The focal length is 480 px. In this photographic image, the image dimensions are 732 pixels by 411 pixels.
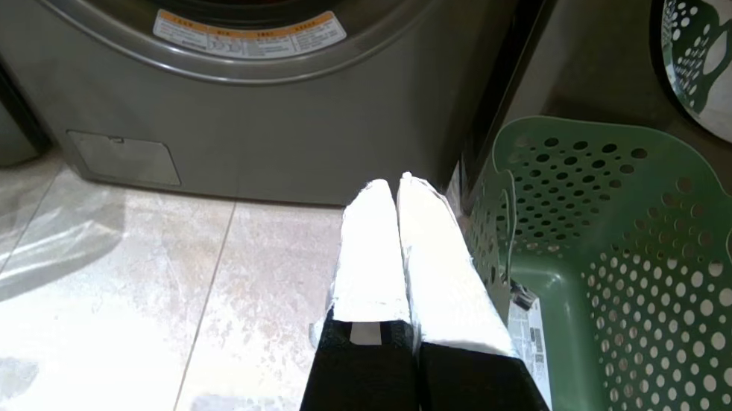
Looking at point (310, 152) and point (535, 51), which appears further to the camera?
point (310, 152)

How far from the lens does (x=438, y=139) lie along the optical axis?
0.729 m

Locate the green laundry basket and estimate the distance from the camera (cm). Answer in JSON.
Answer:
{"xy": [651, 292], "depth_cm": 65.3}

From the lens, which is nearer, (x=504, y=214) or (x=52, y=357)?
(x=504, y=214)

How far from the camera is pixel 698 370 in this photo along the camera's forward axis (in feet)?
1.817

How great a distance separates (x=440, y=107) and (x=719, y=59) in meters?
0.318

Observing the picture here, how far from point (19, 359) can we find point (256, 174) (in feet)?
1.447

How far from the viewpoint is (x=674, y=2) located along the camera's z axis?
494 mm

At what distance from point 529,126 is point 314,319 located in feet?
1.405

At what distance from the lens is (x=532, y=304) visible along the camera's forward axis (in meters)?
0.806

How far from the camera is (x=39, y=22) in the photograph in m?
0.582

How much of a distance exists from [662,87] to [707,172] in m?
0.118

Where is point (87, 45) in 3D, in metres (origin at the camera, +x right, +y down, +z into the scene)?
(-0.352, -0.203, 0.604)

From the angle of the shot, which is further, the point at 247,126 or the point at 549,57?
the point at 247,126

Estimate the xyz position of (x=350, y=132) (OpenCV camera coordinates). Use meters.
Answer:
(-0.022, -0.108, 0.718)

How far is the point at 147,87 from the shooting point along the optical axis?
2.149 feet

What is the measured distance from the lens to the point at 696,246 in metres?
0.592

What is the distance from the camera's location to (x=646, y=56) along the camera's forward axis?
55.6 cm
